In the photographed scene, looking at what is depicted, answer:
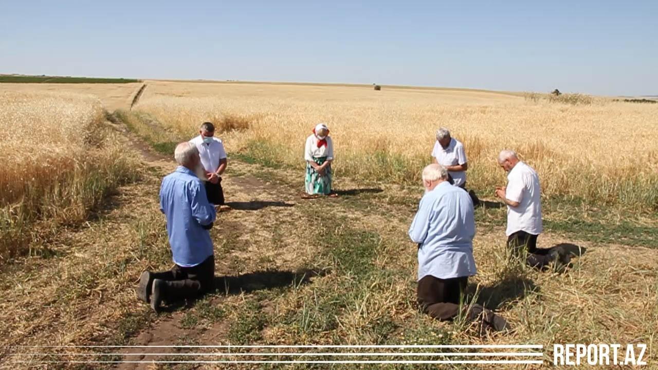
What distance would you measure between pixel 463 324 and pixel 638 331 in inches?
54.0

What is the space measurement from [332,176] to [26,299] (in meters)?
7.02

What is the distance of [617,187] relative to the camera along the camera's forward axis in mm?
7883

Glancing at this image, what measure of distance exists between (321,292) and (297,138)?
9500 millimetres

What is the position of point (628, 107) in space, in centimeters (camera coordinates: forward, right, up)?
(3662, 2578, 667)

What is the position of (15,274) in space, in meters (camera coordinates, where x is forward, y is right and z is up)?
(4.71, -3.47, -0.98)

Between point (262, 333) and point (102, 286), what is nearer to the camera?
point (262, 333)

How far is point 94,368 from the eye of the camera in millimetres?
3232

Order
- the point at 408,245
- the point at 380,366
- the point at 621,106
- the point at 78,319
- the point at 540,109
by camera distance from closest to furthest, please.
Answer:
the point at 380,366, the point at 78,319, the point at 408,245, the point at 540,109, the point at 621,106

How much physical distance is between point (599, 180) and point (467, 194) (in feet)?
19.3

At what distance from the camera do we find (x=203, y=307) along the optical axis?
414 cm

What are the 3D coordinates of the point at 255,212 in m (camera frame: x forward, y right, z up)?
(7.45, -1.29, -0.48)

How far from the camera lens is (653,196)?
7.37 metres

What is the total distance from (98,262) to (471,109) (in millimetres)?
28373

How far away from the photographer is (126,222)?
6.57 metres

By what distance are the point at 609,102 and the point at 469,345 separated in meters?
51.7

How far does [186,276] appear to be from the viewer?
4340mm

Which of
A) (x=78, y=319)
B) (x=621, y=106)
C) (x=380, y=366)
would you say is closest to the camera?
(x=380, y=366)

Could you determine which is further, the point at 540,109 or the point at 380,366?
the point at 540,109

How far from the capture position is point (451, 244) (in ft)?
12.1

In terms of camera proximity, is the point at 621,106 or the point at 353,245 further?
the point at 621,106

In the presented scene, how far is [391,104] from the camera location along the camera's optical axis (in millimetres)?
35594

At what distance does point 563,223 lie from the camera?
6707 mm
